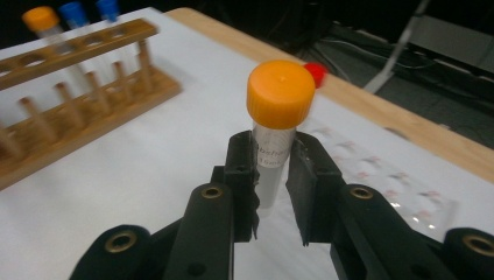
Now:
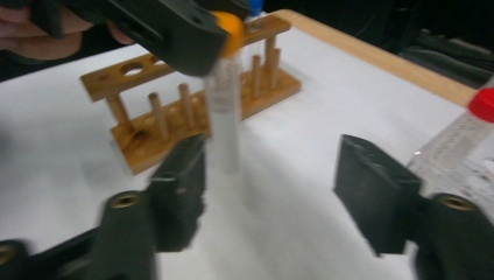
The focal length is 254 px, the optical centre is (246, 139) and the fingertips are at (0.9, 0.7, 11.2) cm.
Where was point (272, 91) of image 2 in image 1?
[148, 95]
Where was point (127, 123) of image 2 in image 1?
out of view
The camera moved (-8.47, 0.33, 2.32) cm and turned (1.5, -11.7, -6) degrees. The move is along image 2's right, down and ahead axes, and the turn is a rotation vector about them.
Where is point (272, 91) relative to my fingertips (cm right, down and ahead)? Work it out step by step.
In image 1: (148, 95)
Lens distortion: small
Without the rotation = (148, 95) rotated by (-1.5, 11.7, 6) degrees = (209, 97)
Parallax in x = 209 - 272 = -63 px
Pixels from centre = 209 - 246 = -37 px
Depth = (focal length · move right - pixels from centre · move ahead) / parallax = (254 · (-8.47) - (-37) · 2.32) / (-63) = (-2151.38 - (-85.84)) / (-63) = -2065.54 / (-63) = 32.8 cm
Right of the camera = (x - centre x) · depth / focal length = (272 - 246) · 32.8 / 254 = 3.4 cm
Down from the camera = (y - centre y) · depth / focal length = (91 - 139) · 32.8 / 254 = -6.2 cm
From the fingertips = (right, down, depth) - fingertips = (3.4, -6.2, 32.8) - (0.9, 0.7, 11.2) = (2.5, -6.9, 21.6) cm
Is that point where the fingertips would close? no
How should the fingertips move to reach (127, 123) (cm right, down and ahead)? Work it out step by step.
In image 1: out of view, so can't triangulate
Estimated depth ≈ 26.8 cm
Right of the camera = (x - centre x) · depth / focal length = (127 - 246) · 26.8 / 254 = -12.6 cm
Down from the camera = (y - centre y) · depth / focal length = (123 - 139) · 26.8 / 254 = -1.7 cm
From the fingertips = (right, down, depth) - fingertips = (-12.6, -1.7, 26.8) - (0.9, 0.7, 11.2) = (-13.5, -2.4, 15.6) cm
Is that point where the fingertips would close? no
